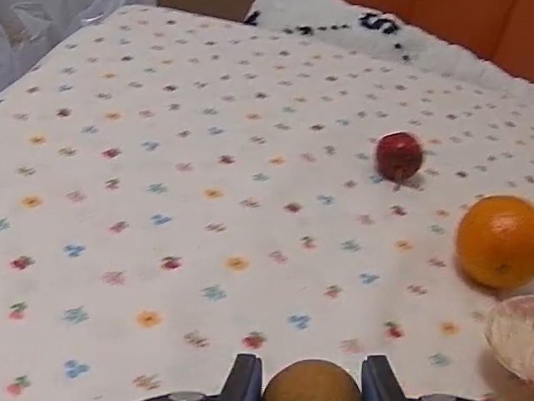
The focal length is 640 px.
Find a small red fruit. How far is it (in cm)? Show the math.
Pixel: (399, 154)
Endpoints: (399, 132), (399, 184)
Span in the image = 184 - 132 = 52 px
Actual span ≈ 2.8 cm
Depth = focal length * actual span / span in the image = 640 * 2.8 / 52 = 34.5 cm
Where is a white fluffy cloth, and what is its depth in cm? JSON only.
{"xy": [408, 43], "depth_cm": 75.4}
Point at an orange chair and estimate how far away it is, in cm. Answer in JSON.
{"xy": [510, 8], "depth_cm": 82.2}
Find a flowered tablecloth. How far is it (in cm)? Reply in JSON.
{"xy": [119, 196], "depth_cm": 26.5}
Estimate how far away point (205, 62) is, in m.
0.406
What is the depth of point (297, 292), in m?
0.246
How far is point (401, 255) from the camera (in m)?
0.285
